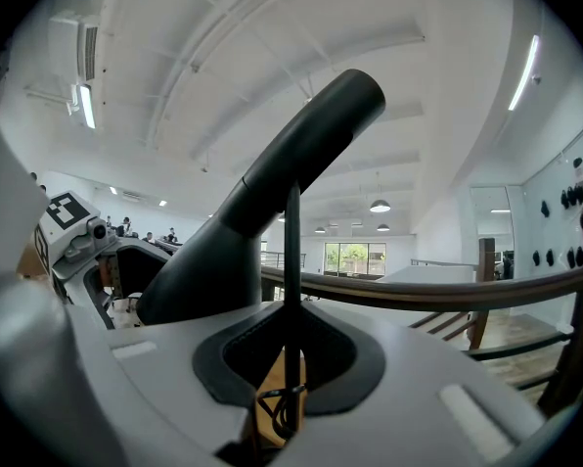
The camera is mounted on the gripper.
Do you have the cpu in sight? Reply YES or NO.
NO

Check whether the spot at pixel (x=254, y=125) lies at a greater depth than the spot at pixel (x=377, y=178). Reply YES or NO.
NO

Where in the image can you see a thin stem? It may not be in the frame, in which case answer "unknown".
(x=291, y=266)

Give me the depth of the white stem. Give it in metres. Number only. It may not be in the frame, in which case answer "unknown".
unknown

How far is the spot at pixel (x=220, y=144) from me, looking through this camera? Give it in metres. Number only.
3.54

